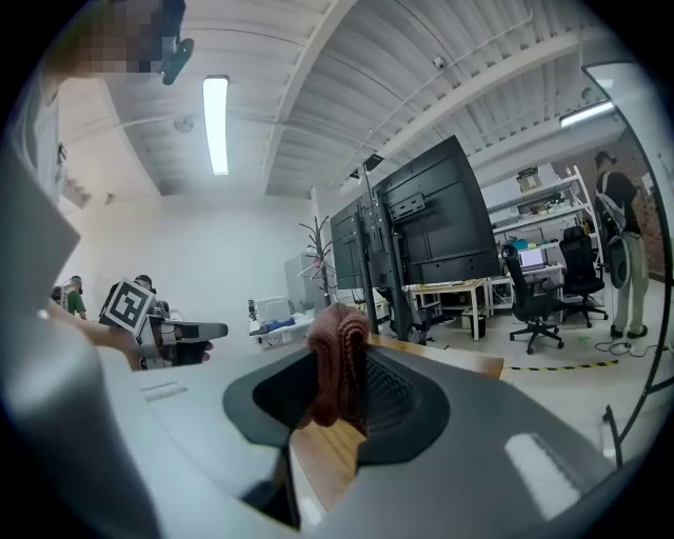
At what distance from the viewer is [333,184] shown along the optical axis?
2919 millimetres

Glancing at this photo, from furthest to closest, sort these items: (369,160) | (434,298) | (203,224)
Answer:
(434,298)
(203,224)
(369,160)

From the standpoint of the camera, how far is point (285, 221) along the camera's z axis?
2690mm

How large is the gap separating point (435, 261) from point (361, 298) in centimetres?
189.3

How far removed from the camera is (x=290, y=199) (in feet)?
9.226

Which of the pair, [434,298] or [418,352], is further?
[434,298]

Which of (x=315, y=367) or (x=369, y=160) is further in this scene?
(x=369, y=160)

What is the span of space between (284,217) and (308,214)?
46.2cm

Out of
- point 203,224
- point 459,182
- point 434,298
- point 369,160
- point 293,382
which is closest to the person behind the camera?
point 293,382

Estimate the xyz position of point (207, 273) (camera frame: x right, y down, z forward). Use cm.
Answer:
(-189.1, 7.7, 192.1)

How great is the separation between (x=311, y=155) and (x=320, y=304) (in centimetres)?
214.9

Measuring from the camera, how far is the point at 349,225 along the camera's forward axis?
48.79 inches

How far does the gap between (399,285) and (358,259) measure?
463 mm

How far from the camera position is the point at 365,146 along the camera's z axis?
197.3cm

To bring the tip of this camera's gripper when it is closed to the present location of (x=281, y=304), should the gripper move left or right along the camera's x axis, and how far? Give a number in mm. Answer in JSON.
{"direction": "left", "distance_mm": 544}

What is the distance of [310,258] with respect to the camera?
6.624 ft

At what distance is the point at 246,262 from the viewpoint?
224.2 centimetres

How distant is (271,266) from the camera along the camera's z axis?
2413 millimetres

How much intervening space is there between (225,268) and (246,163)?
1.592 m

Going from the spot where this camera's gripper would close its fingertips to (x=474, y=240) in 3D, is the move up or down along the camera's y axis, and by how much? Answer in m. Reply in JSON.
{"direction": "up", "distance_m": 0.166}

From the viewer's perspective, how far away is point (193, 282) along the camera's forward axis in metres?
1.787

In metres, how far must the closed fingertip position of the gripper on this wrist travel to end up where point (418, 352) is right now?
0.624

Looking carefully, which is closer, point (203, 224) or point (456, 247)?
point (456, 247)

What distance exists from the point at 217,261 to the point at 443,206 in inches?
105.32

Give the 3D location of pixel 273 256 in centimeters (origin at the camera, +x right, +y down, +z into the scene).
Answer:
(-105.7, -18.7, 245.9)

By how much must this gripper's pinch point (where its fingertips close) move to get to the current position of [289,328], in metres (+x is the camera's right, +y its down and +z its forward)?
(-0.415, 0.469, 1.166)

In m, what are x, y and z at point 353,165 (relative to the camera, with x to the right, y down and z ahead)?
(0.249, -1.730, 2.412)
